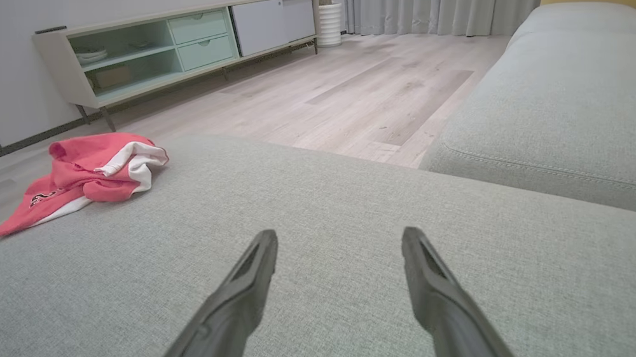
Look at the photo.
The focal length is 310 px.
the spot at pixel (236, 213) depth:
12.9 in
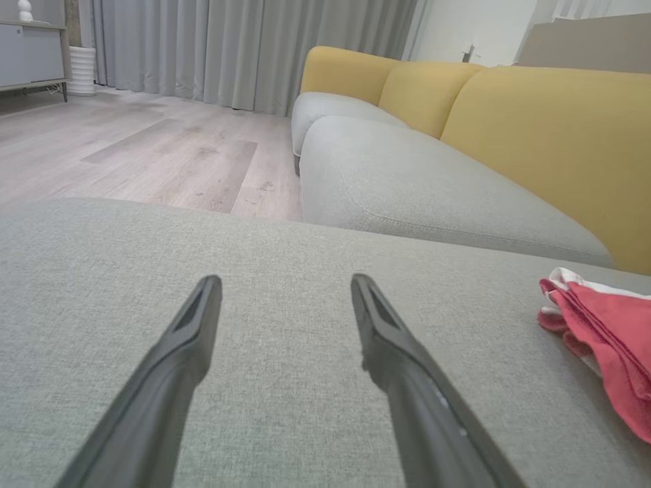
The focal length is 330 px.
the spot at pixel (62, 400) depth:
5.6 in
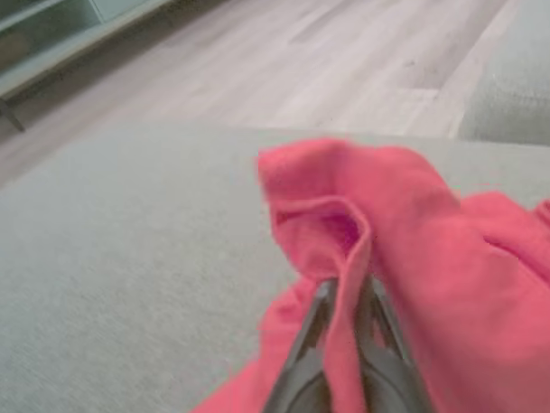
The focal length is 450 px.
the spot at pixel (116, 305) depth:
11.0 in
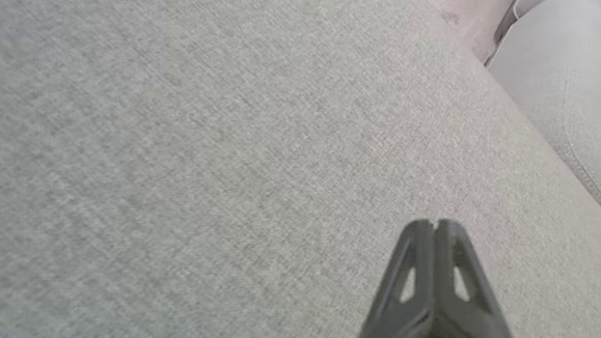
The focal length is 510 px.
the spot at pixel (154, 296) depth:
5.3 in
